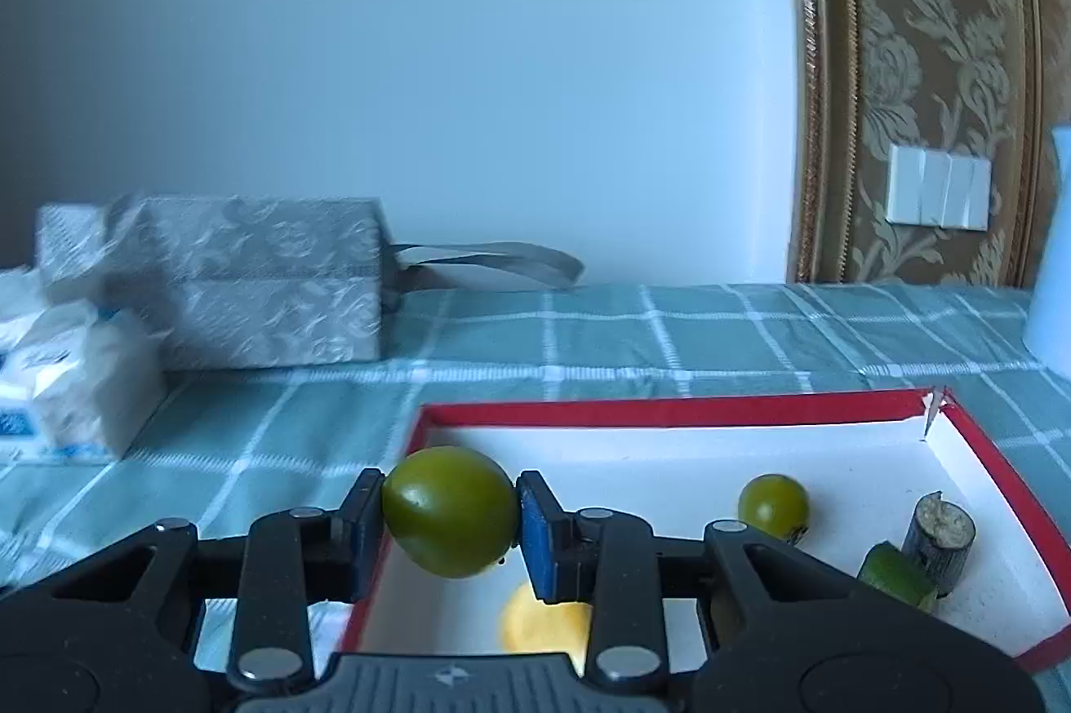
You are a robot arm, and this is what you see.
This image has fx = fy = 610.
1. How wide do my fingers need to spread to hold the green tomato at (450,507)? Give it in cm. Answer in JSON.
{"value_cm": 2.9}
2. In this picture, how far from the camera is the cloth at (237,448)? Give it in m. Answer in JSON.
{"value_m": 0.355}
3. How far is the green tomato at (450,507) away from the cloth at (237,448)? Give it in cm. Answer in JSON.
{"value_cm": 26.3}
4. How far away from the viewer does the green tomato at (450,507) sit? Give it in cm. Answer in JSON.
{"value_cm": 13.0}
